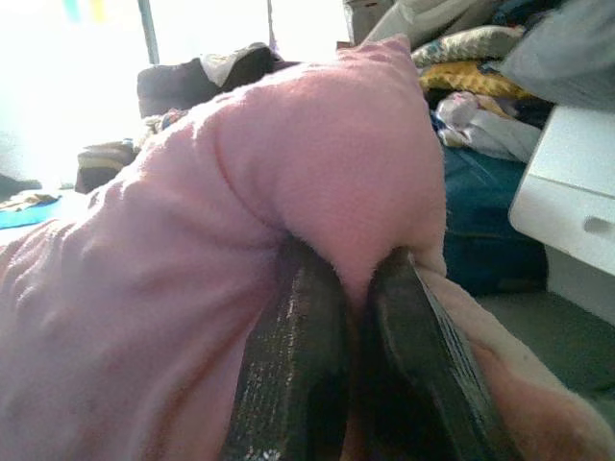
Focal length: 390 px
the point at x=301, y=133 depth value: 86 mm.
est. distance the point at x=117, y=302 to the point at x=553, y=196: 617 mm.
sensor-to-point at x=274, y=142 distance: 89 mm.
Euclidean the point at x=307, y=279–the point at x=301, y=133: 34 mm.
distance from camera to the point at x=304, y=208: 81 mm.
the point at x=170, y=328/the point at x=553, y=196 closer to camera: The point at x=170, y=328.
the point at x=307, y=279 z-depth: 72 mm.
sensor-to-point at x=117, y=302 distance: 89 mm.
